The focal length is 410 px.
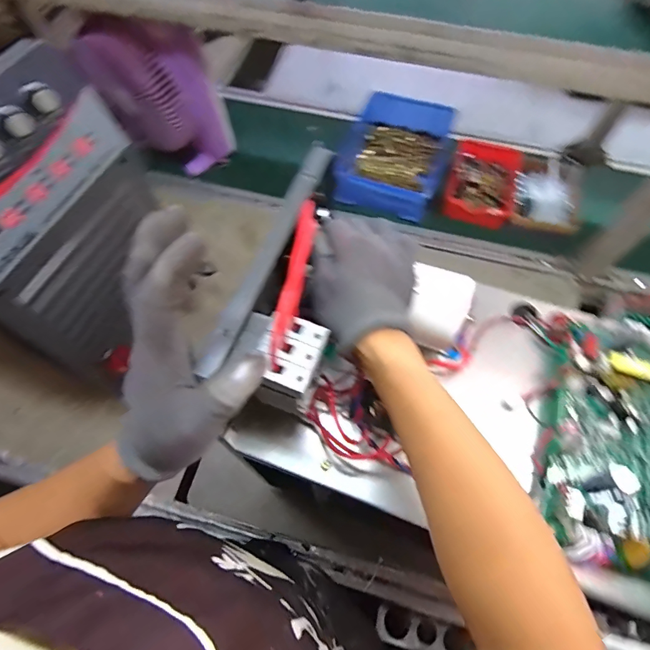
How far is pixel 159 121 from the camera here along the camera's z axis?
0.892 meters

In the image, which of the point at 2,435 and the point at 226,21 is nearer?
the point at 226,21

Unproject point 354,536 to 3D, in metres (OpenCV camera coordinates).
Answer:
(0.044, 0.320, 0.629)

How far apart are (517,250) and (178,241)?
2.673 ft

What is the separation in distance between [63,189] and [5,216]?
0.074 metres

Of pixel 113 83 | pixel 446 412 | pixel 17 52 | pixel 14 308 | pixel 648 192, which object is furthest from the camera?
pixel 113 83

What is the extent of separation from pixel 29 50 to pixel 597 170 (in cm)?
113.6

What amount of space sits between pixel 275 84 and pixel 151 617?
1265 millimetres

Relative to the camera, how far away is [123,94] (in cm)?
86.0

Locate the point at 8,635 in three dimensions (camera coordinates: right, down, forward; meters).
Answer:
(-0.147, 0.144, 0.192)

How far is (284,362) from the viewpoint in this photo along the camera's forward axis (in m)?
0.296

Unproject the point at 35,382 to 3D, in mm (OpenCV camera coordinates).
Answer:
(-484, 97, 695)

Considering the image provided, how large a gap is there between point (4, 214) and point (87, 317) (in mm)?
182

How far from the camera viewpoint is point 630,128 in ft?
2.976

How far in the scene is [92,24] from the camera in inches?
29.82

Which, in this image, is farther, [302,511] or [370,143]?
[370,143]

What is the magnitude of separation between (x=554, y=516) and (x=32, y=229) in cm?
57.8

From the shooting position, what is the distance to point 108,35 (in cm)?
75.5

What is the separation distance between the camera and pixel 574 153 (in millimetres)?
1000

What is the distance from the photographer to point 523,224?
86.0 cm

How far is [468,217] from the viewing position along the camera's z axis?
34.01 inches

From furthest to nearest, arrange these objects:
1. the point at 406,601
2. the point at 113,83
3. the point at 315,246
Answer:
the point at 113,83 > the point at 406,601 > the point at 315,246

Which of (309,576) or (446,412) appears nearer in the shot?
(446,412)
